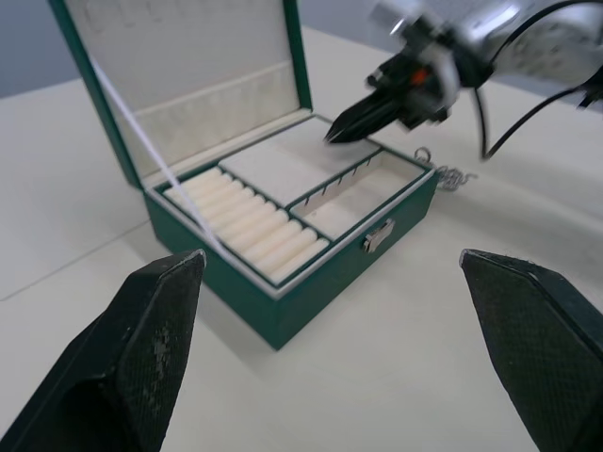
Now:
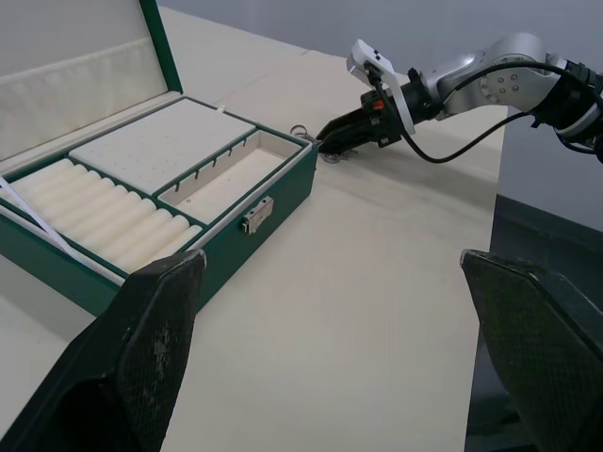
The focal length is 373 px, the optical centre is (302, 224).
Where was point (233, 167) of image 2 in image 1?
[355, 185]
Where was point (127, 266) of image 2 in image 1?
[265, 270]
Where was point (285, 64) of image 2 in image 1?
hidden
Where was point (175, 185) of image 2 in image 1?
[305, 199]
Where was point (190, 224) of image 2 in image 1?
[318, 237]
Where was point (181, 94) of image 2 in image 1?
[311, 112]
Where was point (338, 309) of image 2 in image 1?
[448, 337]
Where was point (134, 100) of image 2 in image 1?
[271, 116]
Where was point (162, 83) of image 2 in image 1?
[296, 101]
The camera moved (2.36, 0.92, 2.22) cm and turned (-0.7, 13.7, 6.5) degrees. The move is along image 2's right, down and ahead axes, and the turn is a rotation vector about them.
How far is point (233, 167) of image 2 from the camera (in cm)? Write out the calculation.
Match in image 1: (355, 185)
Lens distortion: small
Without the rotation = (355, 185) rotated by (0.7, -13.7, -6.5) degrees = (261, 180)
Shift in x = 261 − 233 = 28 px
Pixels from centre = 261 − 302 = -41 px
Depth = (focal length × move right − pixels from centre × move ahead) / shift = (373 × 2.36 − (-41) × 2.22) / 28 = (880.28 − (-91.02)) / 28 = 971.3 / 28 = 34.7 cm
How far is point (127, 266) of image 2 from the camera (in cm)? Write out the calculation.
Match in image 1: (265, 270)
Lens distortion: small
Without the rotation = (265, 270) rotated by (0.7, -13.7, -6.5) degrees = (177, 277)
Shift in x = 177 − 127 = 50 px
Pixels from centre = 177 − 302 = -125 px
Depth = (focal length × move right − pixels from centre × move ahead) / shift = (373 × 2.36 − (-125) × 2.22) / 50 = (880.28 − (-277.5)) / 50 = 1157.78 / 50 = 23.2 cm
